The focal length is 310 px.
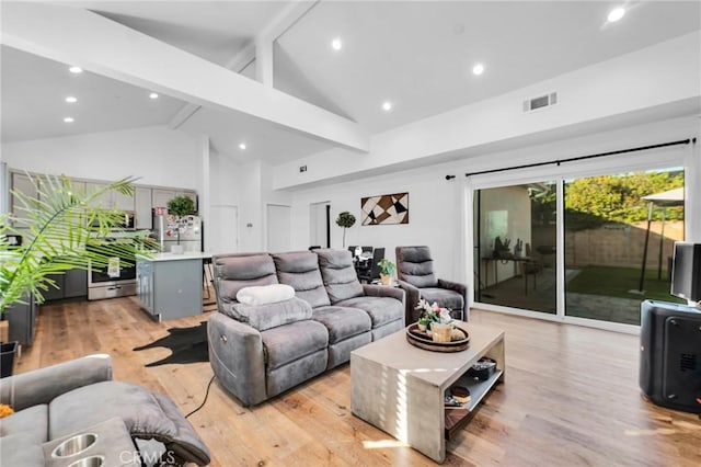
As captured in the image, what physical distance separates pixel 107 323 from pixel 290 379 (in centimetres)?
338

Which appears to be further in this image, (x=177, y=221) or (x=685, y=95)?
(x=177, y=221)

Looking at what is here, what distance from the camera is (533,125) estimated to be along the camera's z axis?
356cm

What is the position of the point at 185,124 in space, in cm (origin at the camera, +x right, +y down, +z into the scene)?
(-346, -229, 641)

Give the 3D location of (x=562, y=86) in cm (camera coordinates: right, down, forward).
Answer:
(233, -162, 336)

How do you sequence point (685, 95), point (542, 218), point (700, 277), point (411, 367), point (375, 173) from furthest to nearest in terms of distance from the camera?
point (375, 173) → point (542, 218) → point (685, 95) → point (700, 277) → point (411, 367)

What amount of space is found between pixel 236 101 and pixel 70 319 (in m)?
3.90

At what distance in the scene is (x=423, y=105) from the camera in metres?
4.30

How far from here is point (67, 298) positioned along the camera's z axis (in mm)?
5457

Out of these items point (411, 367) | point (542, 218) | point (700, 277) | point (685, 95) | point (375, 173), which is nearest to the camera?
point (411, 367)

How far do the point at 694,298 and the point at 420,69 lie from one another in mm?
3324

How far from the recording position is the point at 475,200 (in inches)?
193

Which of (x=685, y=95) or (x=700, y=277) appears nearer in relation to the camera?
(x=700, y=277)

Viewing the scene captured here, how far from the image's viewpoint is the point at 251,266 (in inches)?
111

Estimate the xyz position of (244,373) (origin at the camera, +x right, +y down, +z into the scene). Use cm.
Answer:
(-72, 96, 209)

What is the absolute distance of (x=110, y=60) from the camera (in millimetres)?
2635

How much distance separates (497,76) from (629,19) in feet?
3.72

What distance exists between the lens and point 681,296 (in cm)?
229

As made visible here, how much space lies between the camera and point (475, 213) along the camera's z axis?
4918 mm

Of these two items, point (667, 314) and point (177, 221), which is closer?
point (667, 314)

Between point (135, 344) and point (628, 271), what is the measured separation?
581 cm

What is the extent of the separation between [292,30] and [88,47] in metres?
2.00

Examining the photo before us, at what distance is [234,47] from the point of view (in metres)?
3.99
